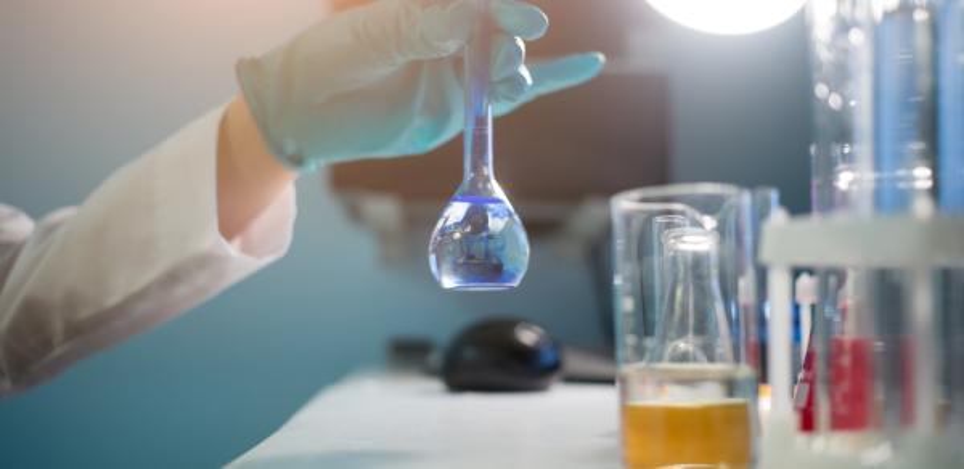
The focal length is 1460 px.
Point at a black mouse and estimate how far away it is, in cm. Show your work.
Pixel: (502, 357)
Edges: (442, 362), (561, 354)
Apparent size = √((561 − 442)² + (362 − 354)²) = 119 px
Real size ≈ 8.5 cm
Distance = focal length × real size / apparent size = 1460 × 8.5 / 119 = 104.3 cm
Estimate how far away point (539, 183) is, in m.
1.336
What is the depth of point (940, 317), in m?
0.629
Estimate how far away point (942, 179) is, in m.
0.648
